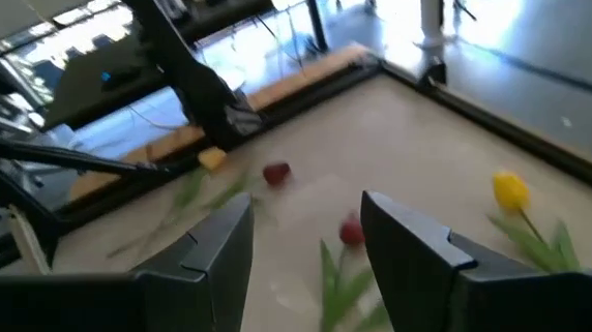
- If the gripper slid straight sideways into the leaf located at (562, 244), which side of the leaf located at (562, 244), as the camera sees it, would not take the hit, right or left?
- Right.
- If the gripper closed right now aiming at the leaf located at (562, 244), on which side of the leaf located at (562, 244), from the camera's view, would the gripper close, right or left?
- Left.
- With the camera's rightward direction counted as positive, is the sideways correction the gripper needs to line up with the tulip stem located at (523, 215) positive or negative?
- Positive.
